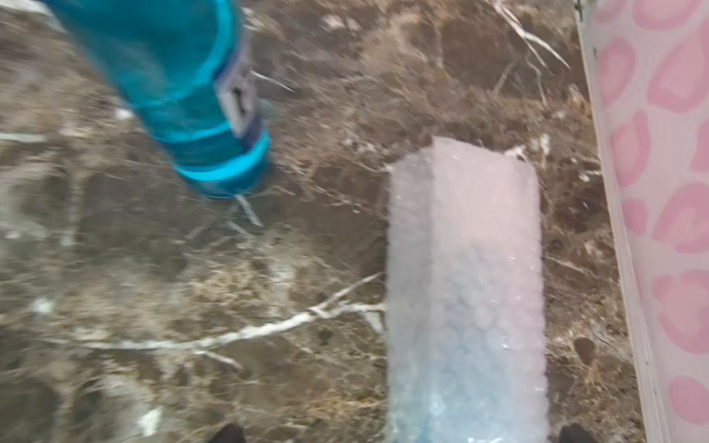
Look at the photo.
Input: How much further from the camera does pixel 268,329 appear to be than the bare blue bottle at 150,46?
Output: 94 mm
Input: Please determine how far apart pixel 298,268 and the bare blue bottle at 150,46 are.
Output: 131 mm
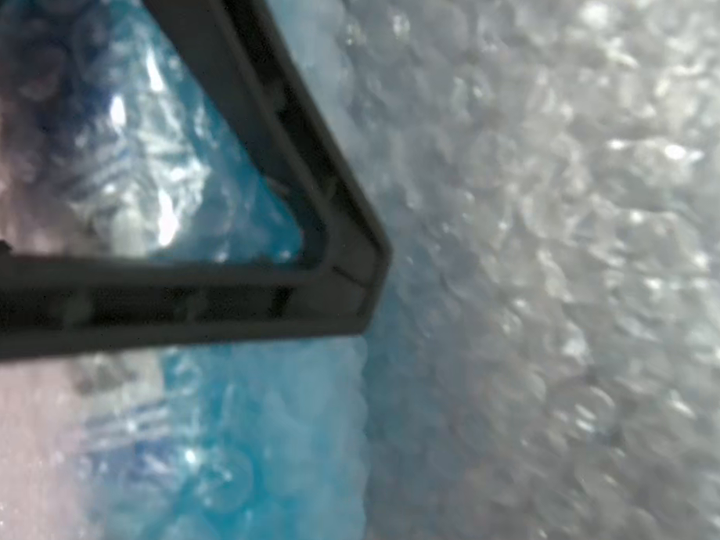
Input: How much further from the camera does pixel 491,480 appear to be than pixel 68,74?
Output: 48 mm
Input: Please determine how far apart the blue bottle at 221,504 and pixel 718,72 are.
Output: 95 mm
